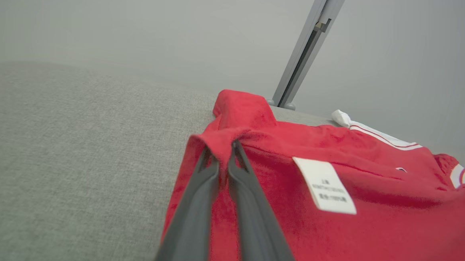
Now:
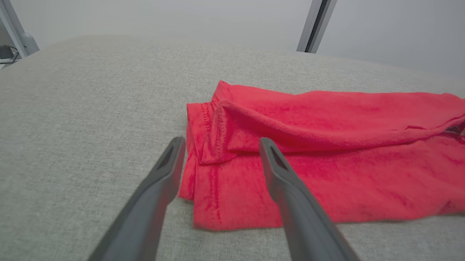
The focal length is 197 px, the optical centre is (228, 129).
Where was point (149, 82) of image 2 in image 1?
[68, 184]
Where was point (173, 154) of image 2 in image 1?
moved
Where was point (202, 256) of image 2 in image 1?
out of view
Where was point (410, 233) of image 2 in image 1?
out of view
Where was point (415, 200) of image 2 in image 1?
out of view
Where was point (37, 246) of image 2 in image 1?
out of view
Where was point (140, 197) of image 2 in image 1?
on the gripper
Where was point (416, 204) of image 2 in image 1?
out of view
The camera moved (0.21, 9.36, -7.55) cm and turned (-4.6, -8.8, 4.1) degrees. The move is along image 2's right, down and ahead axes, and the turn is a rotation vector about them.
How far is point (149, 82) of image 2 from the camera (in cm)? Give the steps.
In image 1: (68, 184)
Lens distortion: too large to triangulate
Depth by eye ≈ 23.8 cm
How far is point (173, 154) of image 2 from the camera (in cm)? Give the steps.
In image 1: it moved, so can't triangulate
Depth by eye ≈ 9.0 cm
